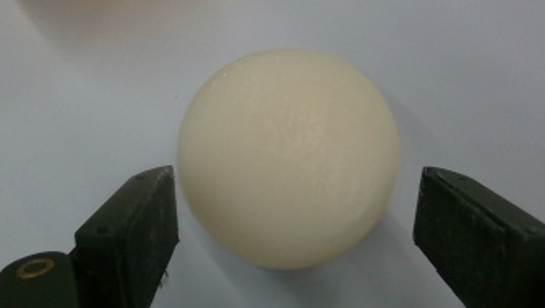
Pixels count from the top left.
1. I want to know how far the surface at (185, 265) is from the camera. Report lengths in cm. Roughly is fine. Use a full sentence.
From the lens, the surface at (185, 265) is about 12 centimetres away.
2. For this image, determine the depth of the surface at (15, 159). Report lengths in cm. Roughly is fine. Use a full sentence.
In camera coordinates, the surface at (15, 159) has a depth of 14 centimetres.
3. From where this photo was taken, how far away is the surface at (119, 94) in cm? Roughly is fine. Use a full sentence.
Along the camera's viewing axis, the surface at (119, 94) is 15 centimetres out.
4. Is the surface at (427, 303) or is the surface at (489, 68) the farther one from the camera? Use a full sentence.
Between the surface at (427, 303) and the surface at (489, 68), the one lying at greater depth is the surface at (489, 68).
5. How much is the distance from the surface at (119, 94) to the surface at (227, 253) in cm? Roughly is fine. Use a full sentence.
Measured point to point, the surface at (119, 94) and the surface at (227, 253) are 8 centimetres apart.
